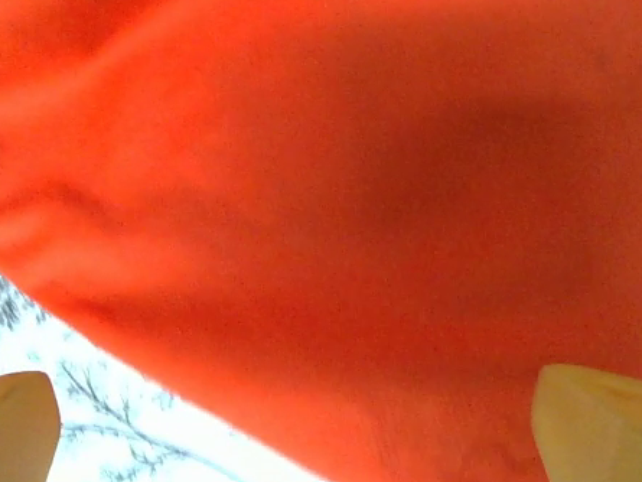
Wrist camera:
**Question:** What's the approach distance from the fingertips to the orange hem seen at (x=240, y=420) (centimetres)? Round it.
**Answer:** 5 centimetres

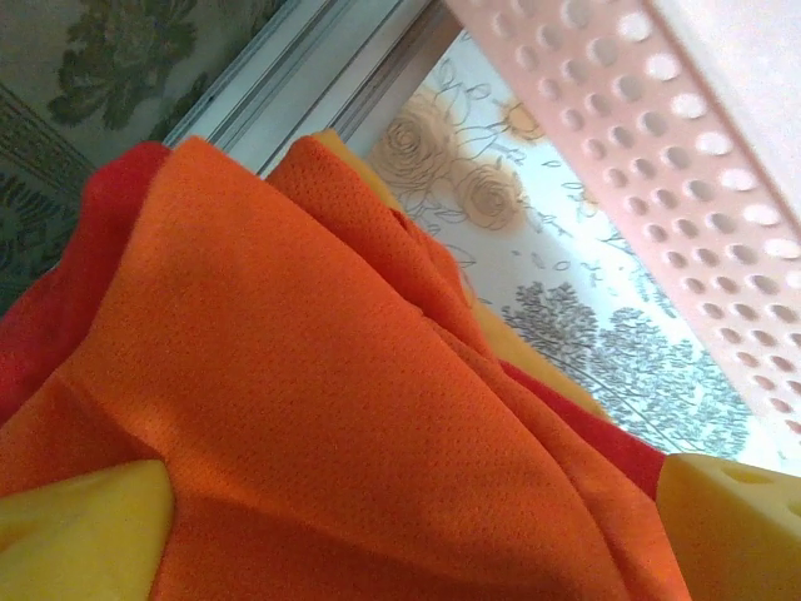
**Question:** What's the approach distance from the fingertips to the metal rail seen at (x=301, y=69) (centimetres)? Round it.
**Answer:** 16 centimetres

